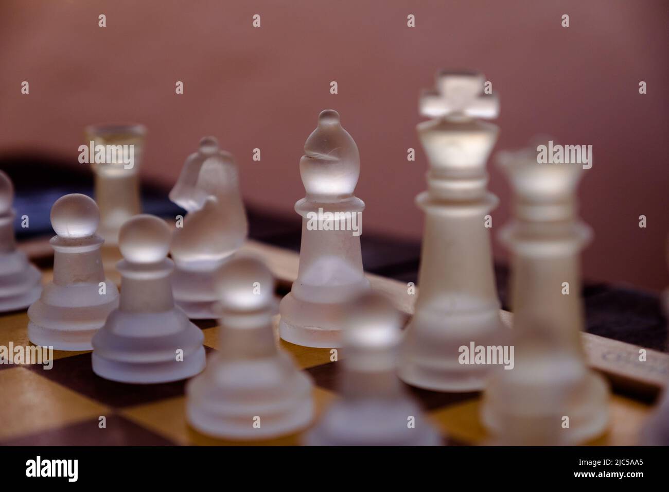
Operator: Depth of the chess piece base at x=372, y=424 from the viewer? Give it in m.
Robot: Close to 0.255 metres.
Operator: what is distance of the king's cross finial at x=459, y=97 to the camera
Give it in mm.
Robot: Depth: 290 millimetres.
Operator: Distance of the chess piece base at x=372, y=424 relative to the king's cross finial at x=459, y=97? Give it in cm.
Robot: approx 7.2 centimetres
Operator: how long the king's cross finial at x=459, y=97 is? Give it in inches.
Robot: 0.6 inches.
